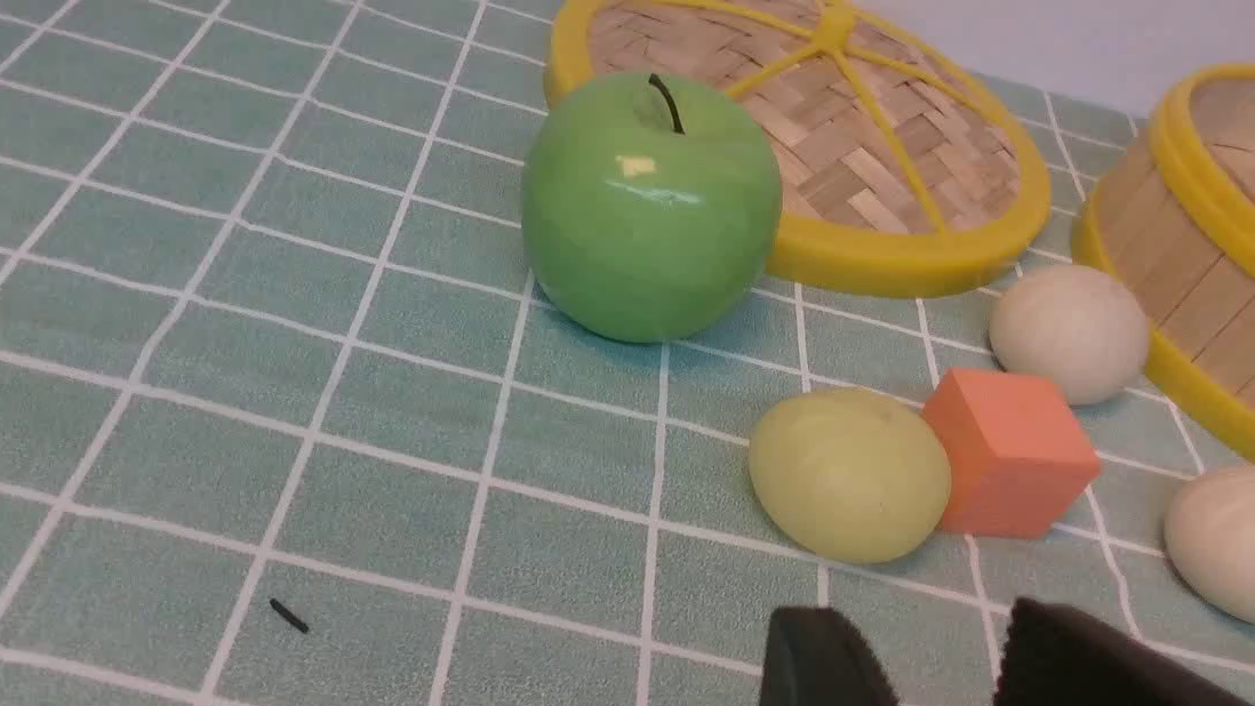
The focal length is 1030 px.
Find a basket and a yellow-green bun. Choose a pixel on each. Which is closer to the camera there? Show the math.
Basket: at (917, 190), depth ≈ 40.6 cm
Yellow-green bun: at (846, 452), depth ≈ 27.9 cm
Depths: 27.9 < 40.6
Closer: yellow-green bun
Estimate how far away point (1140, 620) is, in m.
0.308
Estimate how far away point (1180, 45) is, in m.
0.528
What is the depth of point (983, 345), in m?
0.385
